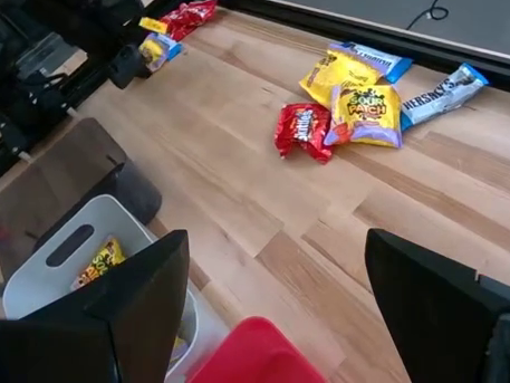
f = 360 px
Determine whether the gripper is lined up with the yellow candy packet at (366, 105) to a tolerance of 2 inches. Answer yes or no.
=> No
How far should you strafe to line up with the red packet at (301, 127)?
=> Right: 1.8 inches
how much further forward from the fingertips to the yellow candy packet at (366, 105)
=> 11.1 inches
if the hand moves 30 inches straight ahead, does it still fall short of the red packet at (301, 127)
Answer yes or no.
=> No
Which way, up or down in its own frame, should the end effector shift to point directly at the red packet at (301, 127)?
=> Down
